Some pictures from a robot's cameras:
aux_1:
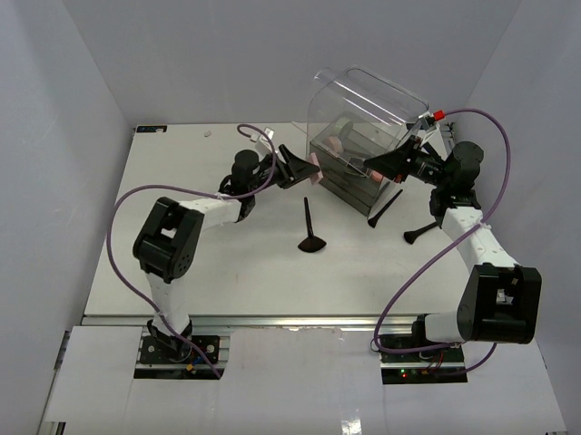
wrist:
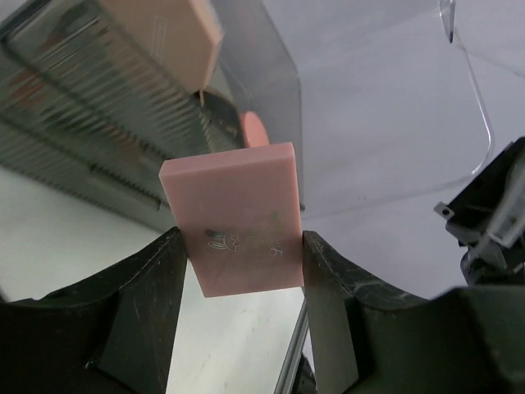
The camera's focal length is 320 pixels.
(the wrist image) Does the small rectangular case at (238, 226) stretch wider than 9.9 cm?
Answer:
no
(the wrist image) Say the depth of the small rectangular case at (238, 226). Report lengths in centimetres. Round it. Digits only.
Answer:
13
